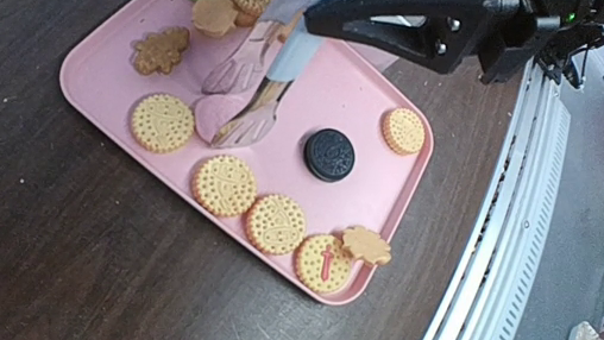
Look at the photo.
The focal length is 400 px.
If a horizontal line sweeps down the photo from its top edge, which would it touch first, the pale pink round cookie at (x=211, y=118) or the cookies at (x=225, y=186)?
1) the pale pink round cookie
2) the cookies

1

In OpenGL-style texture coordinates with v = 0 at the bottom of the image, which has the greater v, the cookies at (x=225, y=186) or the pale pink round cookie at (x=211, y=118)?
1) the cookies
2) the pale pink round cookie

2

